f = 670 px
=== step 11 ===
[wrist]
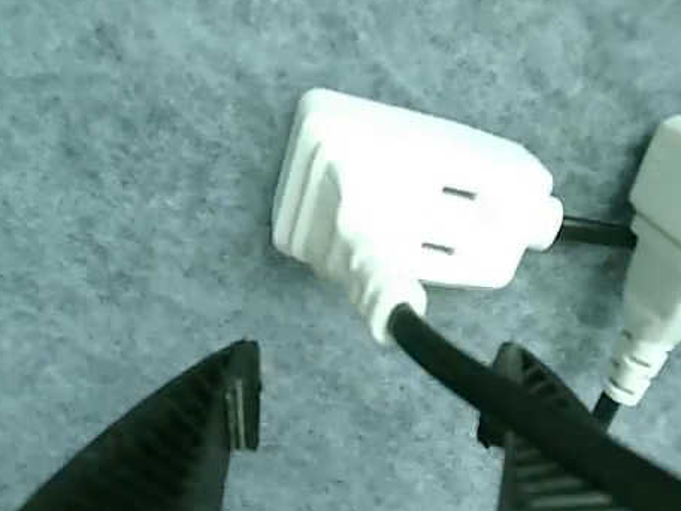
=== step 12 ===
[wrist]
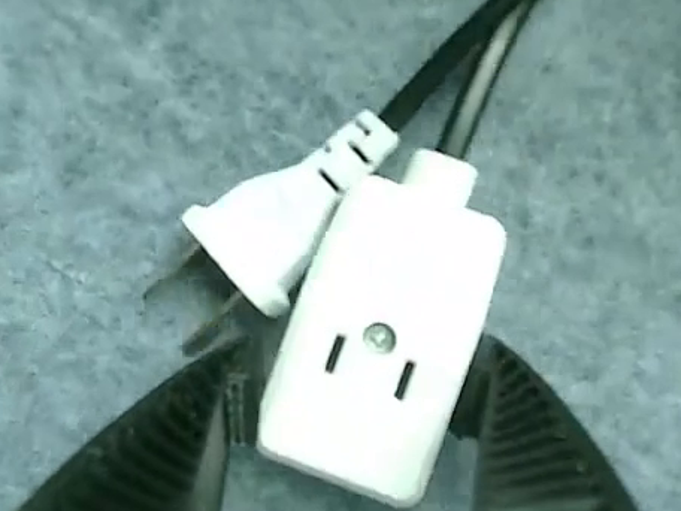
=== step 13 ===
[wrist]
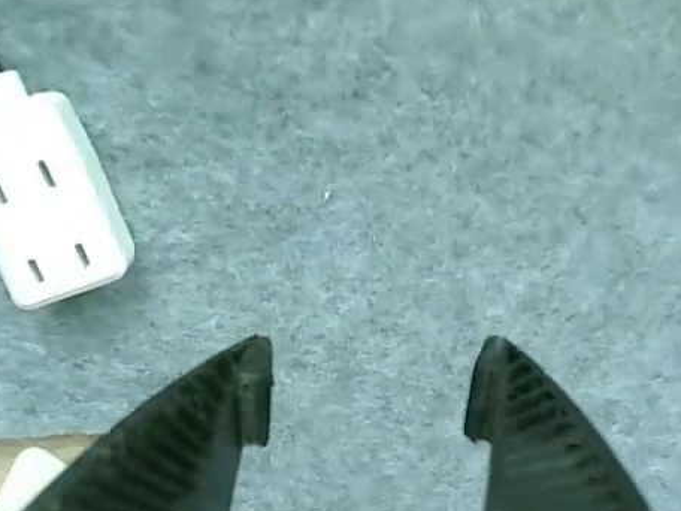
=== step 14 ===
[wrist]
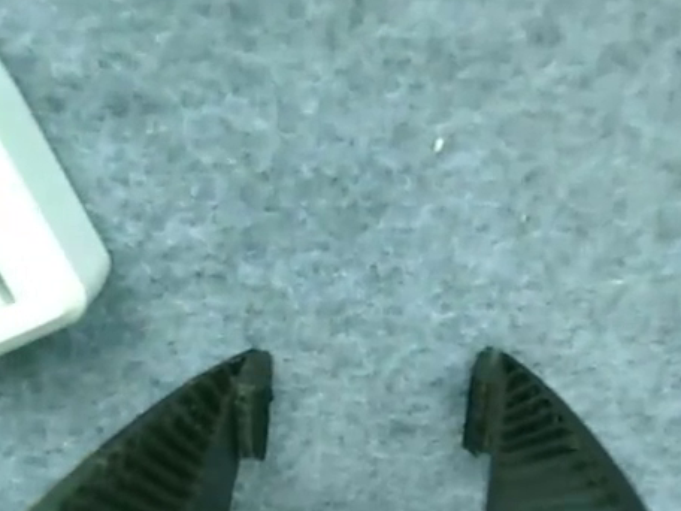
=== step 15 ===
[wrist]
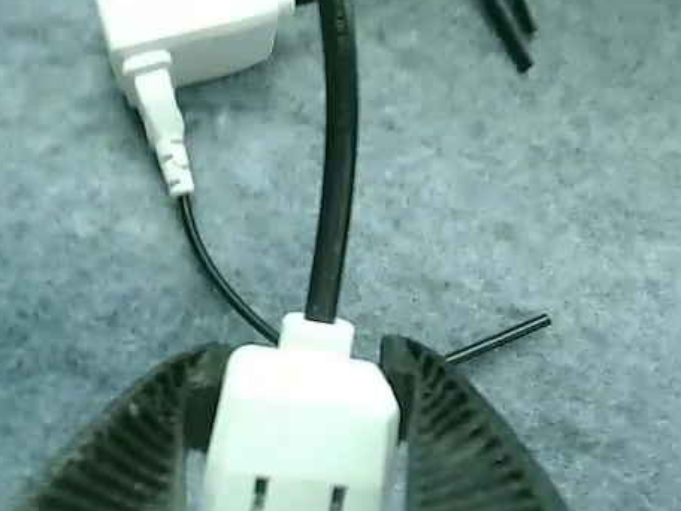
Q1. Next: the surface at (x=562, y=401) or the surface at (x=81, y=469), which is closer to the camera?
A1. The surface at (x=81, y=469)

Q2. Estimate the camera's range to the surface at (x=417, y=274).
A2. Around 20.3 cm

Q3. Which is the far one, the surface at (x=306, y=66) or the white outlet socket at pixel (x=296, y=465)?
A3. The surface at (x=306, y=66)

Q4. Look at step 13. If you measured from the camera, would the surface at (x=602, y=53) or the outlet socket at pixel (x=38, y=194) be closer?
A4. The outlet socket at pixel (x=38, y=194)

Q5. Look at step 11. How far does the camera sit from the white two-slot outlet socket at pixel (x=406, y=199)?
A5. Around 12.4 cm

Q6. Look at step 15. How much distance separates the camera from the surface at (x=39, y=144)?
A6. Around 19.3 cm

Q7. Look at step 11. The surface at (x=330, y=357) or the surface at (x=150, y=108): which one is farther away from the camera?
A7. The surface at (x=330, y=357)

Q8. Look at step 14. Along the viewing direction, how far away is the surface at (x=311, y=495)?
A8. Around 12.7 cm

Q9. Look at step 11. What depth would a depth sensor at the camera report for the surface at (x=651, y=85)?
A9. Around 13.6 cm

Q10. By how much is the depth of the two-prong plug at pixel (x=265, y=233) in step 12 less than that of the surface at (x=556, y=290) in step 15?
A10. 9.3 cm

